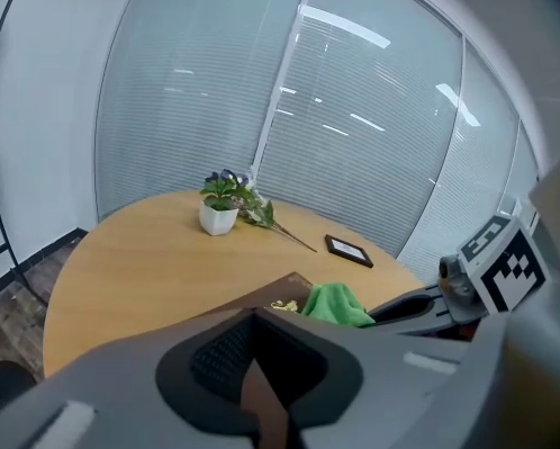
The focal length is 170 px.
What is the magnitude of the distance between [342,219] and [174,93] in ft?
3.721

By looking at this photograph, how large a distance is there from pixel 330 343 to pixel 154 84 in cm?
117.3

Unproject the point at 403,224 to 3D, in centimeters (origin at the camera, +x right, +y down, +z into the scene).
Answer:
(80.5, -0.3, 100.9)

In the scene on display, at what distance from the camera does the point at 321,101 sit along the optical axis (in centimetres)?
72.6

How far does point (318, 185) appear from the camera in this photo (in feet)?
2.885

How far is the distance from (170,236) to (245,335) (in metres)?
0.294

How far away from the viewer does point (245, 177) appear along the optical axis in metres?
0.353

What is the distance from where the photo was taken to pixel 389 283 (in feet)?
1.525

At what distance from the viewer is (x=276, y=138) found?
781 millimetres

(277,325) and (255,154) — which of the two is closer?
(277,325)

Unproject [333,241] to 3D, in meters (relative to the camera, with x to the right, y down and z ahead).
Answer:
(0.182, 0.057, 0.573)

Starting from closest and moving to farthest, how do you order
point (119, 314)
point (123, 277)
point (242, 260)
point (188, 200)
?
point (119, 314) < point (123, 277) < point (242, 260) < point (188, 200)

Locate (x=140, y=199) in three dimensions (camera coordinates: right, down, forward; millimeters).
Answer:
(-846, -158, 824)

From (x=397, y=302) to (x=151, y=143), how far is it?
1.130 m

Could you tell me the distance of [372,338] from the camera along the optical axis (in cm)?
6.7

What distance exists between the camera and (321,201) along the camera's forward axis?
914mm

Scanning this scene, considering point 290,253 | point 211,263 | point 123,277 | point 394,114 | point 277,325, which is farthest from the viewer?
point 394,114

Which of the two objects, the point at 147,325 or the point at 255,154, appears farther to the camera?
the point at 255,154

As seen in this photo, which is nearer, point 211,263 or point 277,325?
point 277,325

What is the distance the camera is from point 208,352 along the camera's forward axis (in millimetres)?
58

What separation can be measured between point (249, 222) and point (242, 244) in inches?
5.03

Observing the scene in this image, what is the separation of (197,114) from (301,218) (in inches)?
28.44

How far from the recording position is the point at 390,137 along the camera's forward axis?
0.805m
